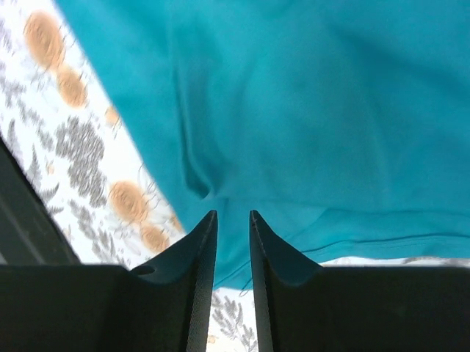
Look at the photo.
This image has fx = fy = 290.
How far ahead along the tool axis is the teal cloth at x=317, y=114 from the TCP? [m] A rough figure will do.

0.05

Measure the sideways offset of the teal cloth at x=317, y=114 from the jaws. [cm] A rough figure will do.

right 5

